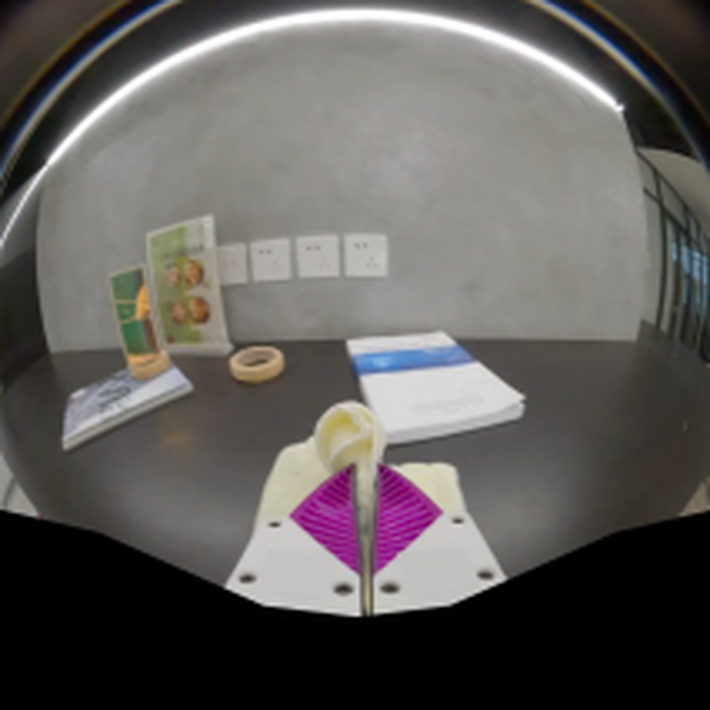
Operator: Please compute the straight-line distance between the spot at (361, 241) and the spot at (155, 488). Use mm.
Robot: Roughly 565 mm in a straight line.
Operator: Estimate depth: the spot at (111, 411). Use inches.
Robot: Estimated at 14.5 in.
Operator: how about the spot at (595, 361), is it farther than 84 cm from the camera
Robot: No
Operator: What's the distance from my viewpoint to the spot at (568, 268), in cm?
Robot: Roughly 57.2 cm.
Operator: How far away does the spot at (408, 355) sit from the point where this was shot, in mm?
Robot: Estimated at 527 mm.
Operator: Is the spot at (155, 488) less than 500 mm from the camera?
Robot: Yes
